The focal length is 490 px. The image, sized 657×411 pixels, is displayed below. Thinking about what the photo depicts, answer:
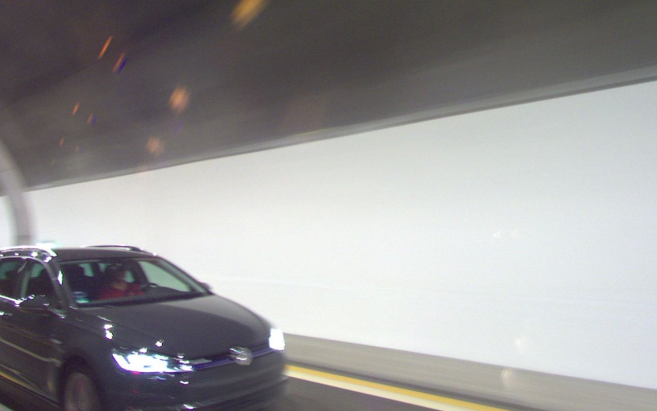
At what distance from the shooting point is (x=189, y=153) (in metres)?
9.42

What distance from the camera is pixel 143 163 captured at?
10301 mm

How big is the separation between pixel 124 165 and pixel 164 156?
4.82ft

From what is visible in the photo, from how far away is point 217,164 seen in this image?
9060 mm

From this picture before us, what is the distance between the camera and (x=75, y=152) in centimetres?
1153

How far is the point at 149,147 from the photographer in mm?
10039

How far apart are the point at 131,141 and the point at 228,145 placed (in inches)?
114

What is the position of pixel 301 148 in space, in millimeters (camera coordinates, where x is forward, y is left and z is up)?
(7881, 448, 875)

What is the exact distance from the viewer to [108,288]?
5858 millimetres

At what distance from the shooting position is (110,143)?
10.6 metres

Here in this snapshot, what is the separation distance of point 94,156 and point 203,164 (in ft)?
12.4

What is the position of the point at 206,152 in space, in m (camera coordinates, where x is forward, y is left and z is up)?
(9.09, 2.28, 0.96)

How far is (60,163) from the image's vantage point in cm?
1216

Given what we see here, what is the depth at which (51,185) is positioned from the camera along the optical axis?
12863mm

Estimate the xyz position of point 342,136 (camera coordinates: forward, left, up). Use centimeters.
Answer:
(739, -18, 98)
